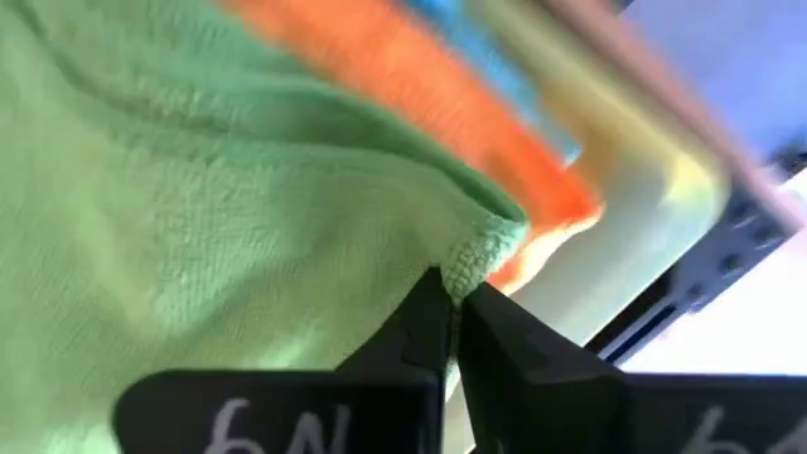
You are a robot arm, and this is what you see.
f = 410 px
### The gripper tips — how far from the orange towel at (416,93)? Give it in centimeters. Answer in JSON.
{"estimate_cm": 6.2}

